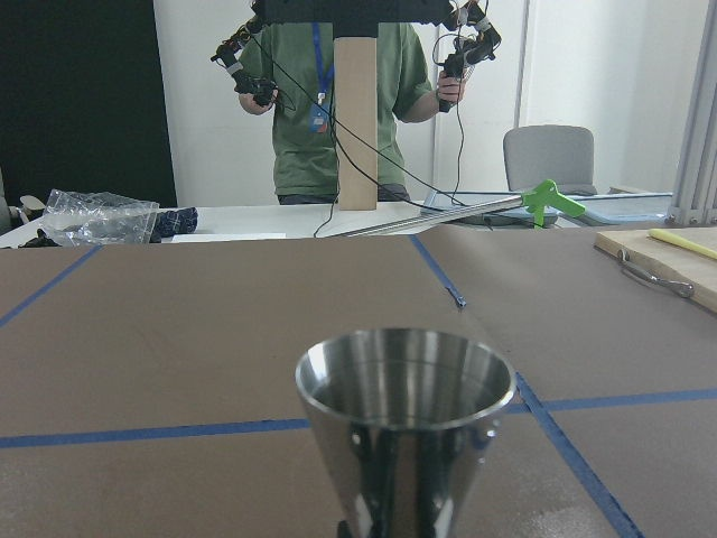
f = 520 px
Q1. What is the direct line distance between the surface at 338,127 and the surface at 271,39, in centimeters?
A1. 50.6 centimeters

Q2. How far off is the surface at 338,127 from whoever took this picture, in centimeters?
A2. 122.0 centimeters

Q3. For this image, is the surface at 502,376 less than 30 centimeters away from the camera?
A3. yes

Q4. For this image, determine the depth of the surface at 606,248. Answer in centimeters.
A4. 60.6 centimeters

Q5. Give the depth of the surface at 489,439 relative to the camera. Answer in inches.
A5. 6.8 inches

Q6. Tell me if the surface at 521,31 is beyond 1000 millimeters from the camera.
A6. yes

